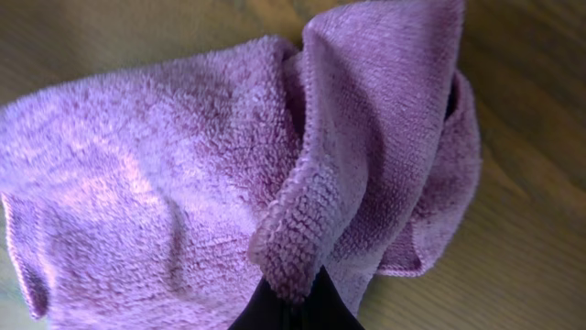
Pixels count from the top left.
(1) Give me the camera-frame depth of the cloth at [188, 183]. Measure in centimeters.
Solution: 13.4 centimetres
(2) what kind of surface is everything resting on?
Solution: it's a brown surface that looks like wood, with visible grain.
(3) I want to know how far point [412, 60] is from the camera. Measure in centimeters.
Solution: 12.4 centimetres
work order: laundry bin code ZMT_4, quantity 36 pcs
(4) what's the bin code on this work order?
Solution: the bin code is ZMT_4.
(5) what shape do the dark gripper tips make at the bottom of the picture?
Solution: they come together in a pointed, triangle-like shape.
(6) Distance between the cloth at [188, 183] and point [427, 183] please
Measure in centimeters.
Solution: 11.4 centimetres
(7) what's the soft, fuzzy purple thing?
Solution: a cloth, probably a small towel
